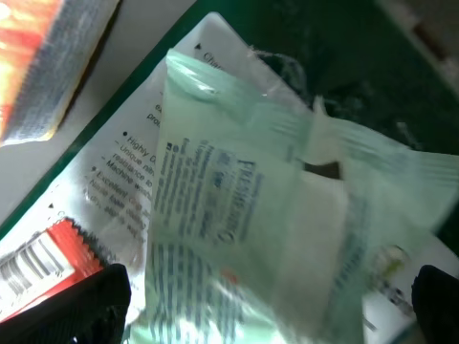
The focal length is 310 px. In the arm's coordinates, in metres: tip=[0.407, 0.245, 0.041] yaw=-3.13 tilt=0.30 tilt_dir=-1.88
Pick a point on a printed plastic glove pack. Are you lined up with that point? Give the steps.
Printed plastic glove pack: at (272, 230)
Spot straight below the gripper: (264, 269)
Offset right in the image ≈ 0.002 m
Offset up in the image ≈ 0.013 m
Image right, in the arm's axes = (cos(yaw), sin(yaw)) = (cos(-3.13), sin(-3.13)) = (-1.000, -0.012)
Image up, in the arm's axes = (-sin(yaw), cos(yaw)) = (0.012, -1.000)
Move = offset right × image right + offset up × image up = 0.002 × (-1.000, -0.012) + 0.013 × (0.012, -1.000) = (-0.002, -0.013) m
Target = tip + move = (0.407, 0.245) + (-0.002, -0.013) = (0.405, 0.232) m
Length of the move = √((-0.002)² + (-0.013)²) = 0.013 m
Lined up (within 0.02 m)? 0.013 < 0.02, so yes
